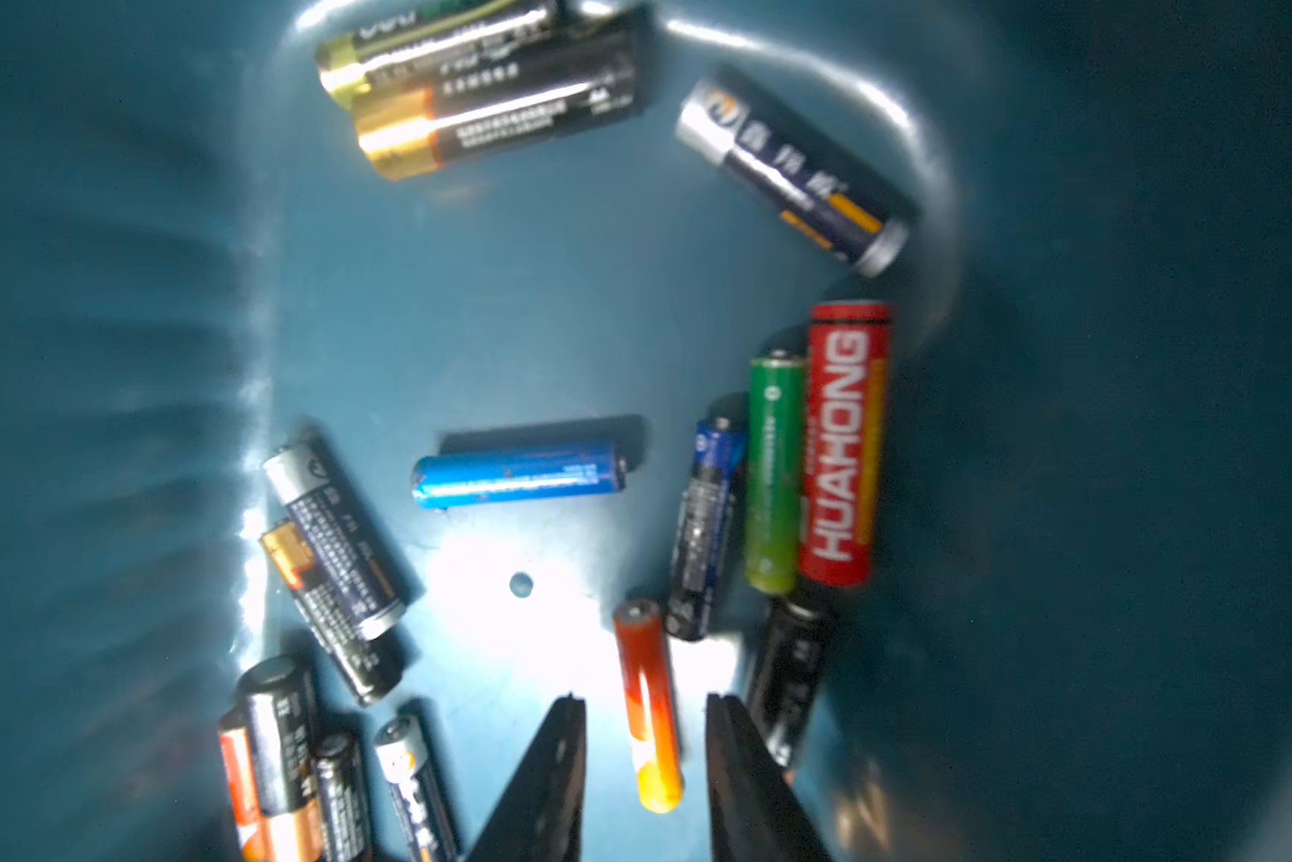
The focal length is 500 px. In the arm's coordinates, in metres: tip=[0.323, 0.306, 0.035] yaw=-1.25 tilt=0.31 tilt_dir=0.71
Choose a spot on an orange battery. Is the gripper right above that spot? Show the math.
Orange battery: at (638, 660)
Spot straight below the gripper: (650, 694)
Gap right in the image ≈ -0.002 m
Gap up in the image ≈ 0.007 m
Image right, in the arm's axes = (cos(yaw), sin(yaw)) = (cos(-1.25), sin(-1.25)) = (0.315, -0.949)
Image up, in the arm's axes = (-sin(yaw), cos(yaw)) = (0.949, 0.315)
Move = gap right × image right + gap up × image up = -0.002 × (0.315, -0.949) + 0.007 × (0.949, 0.315) = (0.006, 0.004) m
Target = tip + move = (0.323, 0.306) + (0.006, 0.004) = (0.329, 0.310) m
Length of the move = √(0.006² + 0.004²) = 0.007 m
Lined up (within 0.02 m)? 0.007 < 0.02, so yes
